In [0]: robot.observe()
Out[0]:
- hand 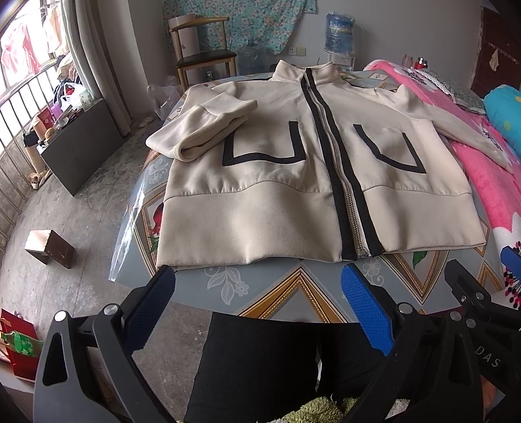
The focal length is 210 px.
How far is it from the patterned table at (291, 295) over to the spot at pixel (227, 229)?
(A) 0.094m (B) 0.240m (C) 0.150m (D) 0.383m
A
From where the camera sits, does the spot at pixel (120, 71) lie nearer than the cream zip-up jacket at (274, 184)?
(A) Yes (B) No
B
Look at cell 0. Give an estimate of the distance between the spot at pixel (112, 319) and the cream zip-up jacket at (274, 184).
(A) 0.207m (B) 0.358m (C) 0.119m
A
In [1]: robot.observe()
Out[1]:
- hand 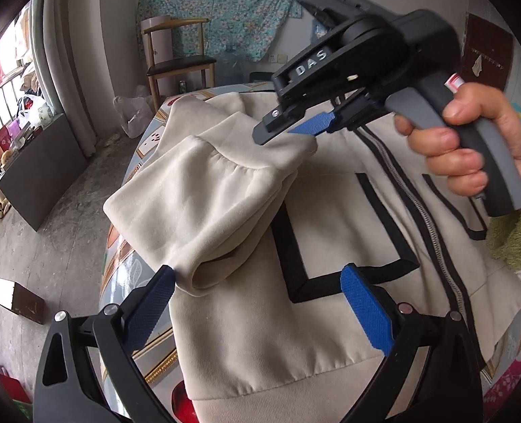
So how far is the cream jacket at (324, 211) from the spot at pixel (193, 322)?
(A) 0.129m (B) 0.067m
A
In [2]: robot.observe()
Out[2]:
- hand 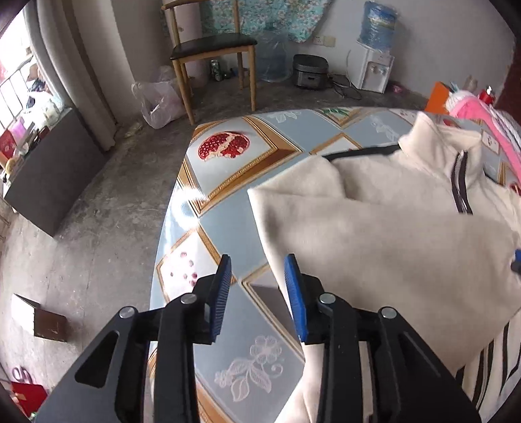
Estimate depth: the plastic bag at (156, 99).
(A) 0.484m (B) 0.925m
B
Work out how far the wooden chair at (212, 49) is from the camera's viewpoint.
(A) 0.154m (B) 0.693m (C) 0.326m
B
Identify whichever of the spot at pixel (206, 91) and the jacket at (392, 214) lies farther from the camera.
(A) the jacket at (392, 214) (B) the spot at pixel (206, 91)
B
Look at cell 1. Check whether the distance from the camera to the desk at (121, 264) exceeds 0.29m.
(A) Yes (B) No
B
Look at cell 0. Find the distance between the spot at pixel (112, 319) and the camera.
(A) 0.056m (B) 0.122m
A
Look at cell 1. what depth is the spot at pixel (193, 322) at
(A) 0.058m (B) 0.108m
B
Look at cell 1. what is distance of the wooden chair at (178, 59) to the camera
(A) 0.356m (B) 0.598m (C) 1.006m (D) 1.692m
C
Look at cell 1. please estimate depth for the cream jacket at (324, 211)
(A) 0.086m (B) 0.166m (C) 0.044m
B
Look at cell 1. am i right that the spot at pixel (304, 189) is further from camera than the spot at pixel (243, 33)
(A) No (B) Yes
A
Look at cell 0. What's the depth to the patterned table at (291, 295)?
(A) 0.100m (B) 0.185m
B
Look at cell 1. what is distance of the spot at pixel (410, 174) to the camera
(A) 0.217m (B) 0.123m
A
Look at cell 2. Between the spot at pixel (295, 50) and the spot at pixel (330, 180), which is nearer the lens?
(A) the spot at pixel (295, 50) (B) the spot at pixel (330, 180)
B
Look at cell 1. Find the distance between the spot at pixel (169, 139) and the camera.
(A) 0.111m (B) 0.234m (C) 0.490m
B
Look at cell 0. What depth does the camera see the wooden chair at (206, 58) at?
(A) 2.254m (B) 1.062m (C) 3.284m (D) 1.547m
B
